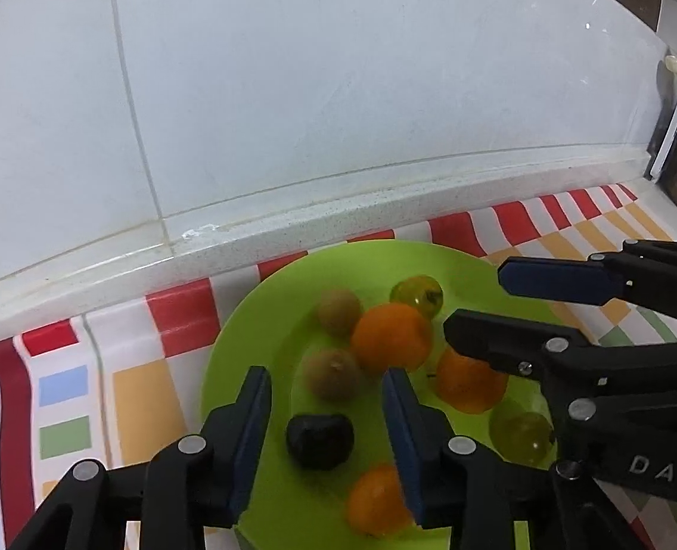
How far does the point at (596, 392) sit from the point at (163, 114) (cm)? Leave out the unit. Answer: 21.0
Does the point at (27, 168) fall at a range of less than 6.7 cm from the camera? Answer: No
Does the point at (282, 183) appear closer to the camera than the point at (138, 33) in this picture? Answer: No
what depth is the point at (596, 392) at
(in cm) Leave out the unit. Answer: 7.7
how far away is the point at (19, 185) from the camera in this shot
(in cm) Leave out the unit. Answer: 13.5
How far from the camera would you say the point at (163, 114) is (cm)? Leave out the unit. Answer: 15.7
